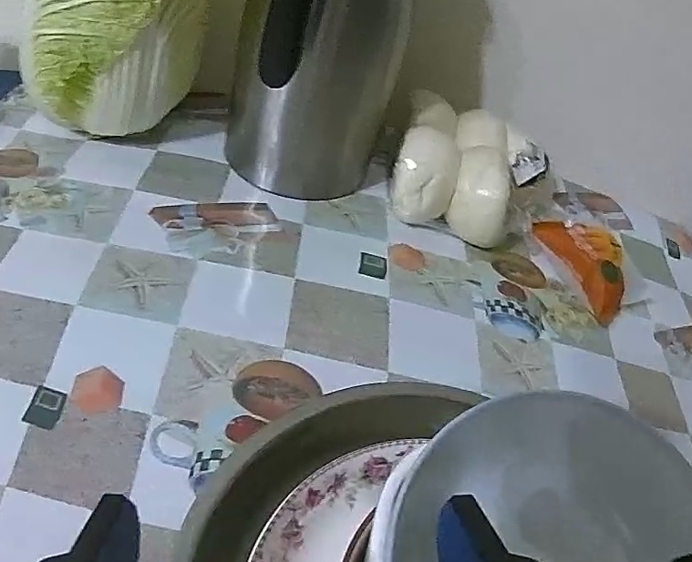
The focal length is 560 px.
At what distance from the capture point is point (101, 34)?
0.345 meters

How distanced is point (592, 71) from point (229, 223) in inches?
15.21

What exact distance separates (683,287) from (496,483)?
49.2 centimetres

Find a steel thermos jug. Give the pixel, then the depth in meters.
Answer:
(333, 27), 0.358 meters

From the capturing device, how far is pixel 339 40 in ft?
1.201

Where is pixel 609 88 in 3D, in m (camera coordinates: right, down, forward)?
(0.271, -0.203, 0.508)

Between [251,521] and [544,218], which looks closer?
[251,521]

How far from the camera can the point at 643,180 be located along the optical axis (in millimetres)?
576

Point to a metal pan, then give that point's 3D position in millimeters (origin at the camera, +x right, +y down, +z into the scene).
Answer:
(214,556), at (-49, 105, 192)

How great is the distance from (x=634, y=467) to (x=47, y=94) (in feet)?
1.444

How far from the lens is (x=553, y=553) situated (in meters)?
0.156

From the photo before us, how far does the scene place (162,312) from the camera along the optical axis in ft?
1.088

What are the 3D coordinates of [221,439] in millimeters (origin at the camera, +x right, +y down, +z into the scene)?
(-66, 84, 286)

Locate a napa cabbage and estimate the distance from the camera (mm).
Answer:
(123, 9), 339 mm

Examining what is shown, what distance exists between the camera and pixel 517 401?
0.167m

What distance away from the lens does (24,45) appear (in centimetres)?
35.3

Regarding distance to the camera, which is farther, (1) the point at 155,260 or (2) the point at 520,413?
(1) the point at 155,260

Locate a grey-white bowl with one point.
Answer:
(561,501)

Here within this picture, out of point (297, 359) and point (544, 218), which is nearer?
point (297, 359)

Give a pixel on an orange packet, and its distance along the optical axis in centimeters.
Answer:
[588, 264], 43.7 centimeters

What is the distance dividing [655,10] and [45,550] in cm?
64.1

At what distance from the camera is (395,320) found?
14.82 inches
